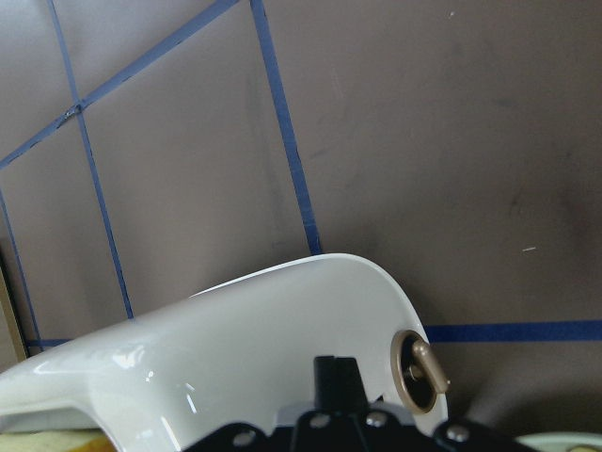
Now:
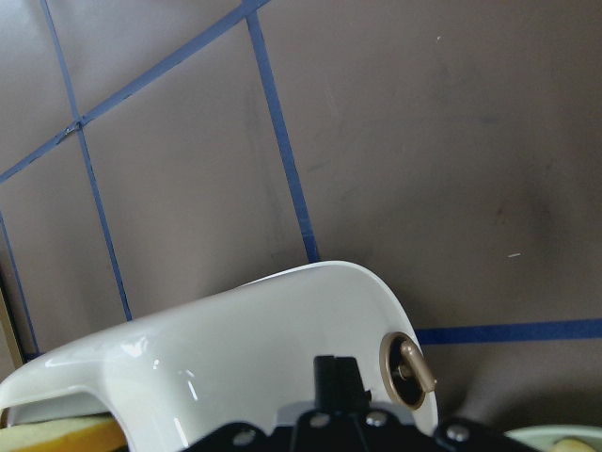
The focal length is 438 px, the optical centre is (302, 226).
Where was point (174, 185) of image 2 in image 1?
[173, 170]
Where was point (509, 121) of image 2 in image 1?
[527, 104]
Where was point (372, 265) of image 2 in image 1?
[376, 257]
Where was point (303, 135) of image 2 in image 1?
[306, 118]
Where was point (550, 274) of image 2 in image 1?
[568, 270]
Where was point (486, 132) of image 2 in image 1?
[502, 116]
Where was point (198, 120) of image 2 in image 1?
[198, 103]
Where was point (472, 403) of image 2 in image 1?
[480, 405]
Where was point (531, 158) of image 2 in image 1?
[551, 145]
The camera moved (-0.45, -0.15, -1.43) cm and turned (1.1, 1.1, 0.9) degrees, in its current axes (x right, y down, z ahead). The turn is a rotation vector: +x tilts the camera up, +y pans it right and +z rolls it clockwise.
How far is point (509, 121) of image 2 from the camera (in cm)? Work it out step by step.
Same point in image 1: (527, 104)
Lens distortion: small
Corrected for the turn = (527, 104) rotated by (-1.1, -1.1, -0.9) degrees = (514, 111)
Shift in y = 111 - 121 = -10 px
Pixels from centre = 111 - 226 = -115 px
Depth = (focal length * move down - pixels from centre * move ahead) / shift = (438 * (-0.15) - (-115) * (-1.43)) / (-10) = (-65.7 - 164.45) / (-10) = -230.15 / (-10) = 23.0 cm
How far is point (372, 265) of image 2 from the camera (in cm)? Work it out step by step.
Same point in image 1: (376, 257)
Lens distortion: small
Corrected for the turn = (376, 257) rotated by (-1.1, -1.1, -0.9) degrees = (368, 264)
Shift in x = 368 - 372 = -4 px, too small to triangulate
Depth ≈ 27.9 cm
